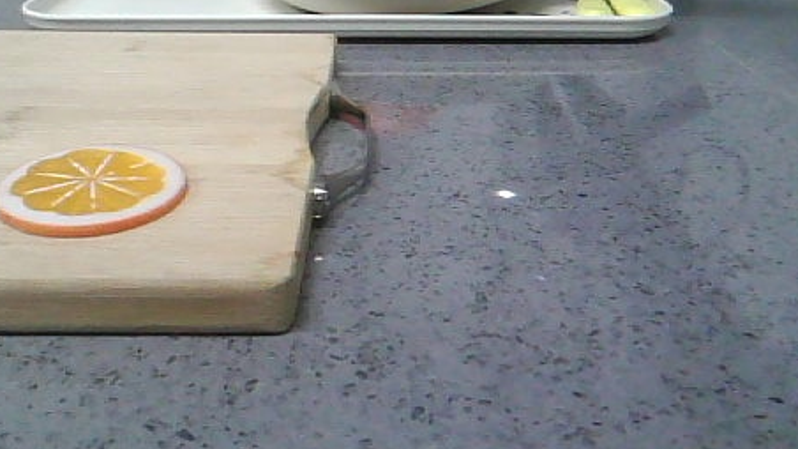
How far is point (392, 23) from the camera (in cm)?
48.1
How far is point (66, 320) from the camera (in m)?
0.230
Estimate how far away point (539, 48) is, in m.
0.483
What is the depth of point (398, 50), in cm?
48.7
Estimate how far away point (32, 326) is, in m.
0.231
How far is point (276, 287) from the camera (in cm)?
22.8
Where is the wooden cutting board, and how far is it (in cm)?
(39, 220), 24.8 cm
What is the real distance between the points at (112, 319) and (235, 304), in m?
0.033
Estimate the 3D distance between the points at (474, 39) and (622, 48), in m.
0.083
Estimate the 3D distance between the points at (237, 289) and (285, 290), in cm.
1.2
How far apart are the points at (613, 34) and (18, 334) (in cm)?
35.8
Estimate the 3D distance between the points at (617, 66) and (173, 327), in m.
0.332
